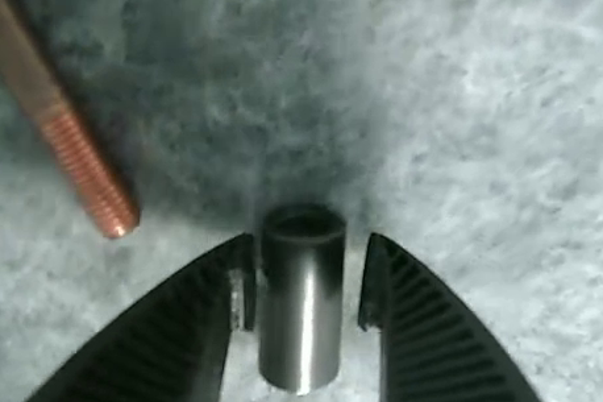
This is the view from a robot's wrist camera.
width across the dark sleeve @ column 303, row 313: 1.6 centimeters
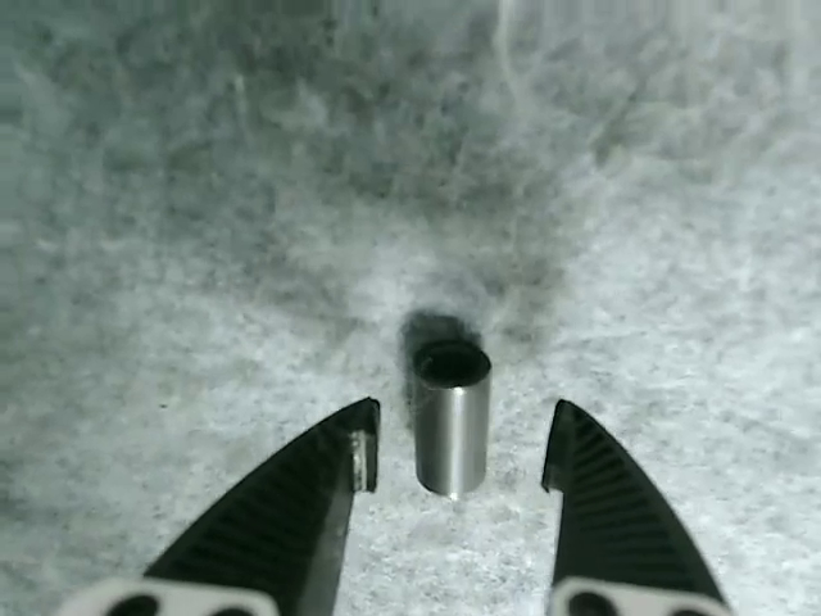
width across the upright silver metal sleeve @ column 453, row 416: 1.7 centimeters
